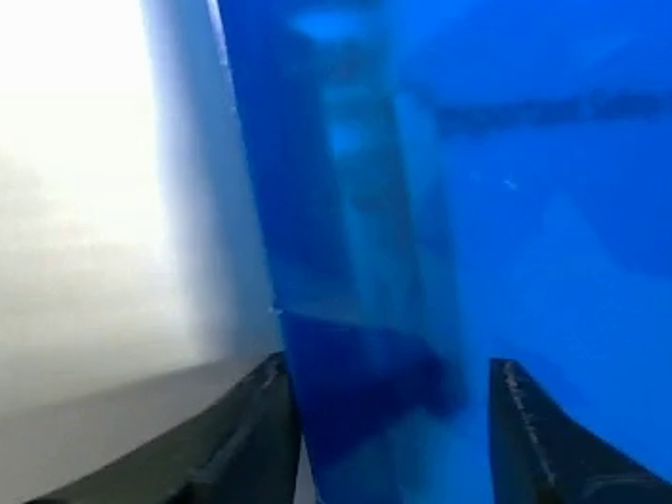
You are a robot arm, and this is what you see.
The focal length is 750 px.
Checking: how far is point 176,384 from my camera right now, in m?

0.137 m.

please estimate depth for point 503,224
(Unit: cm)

I'd say 16.1 cm.

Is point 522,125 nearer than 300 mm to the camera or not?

Yes.

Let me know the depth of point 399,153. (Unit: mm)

It's about 146 mm away.

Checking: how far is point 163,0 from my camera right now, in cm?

About 12.5 cm.

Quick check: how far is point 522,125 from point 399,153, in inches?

Straight line: 1.3 in.

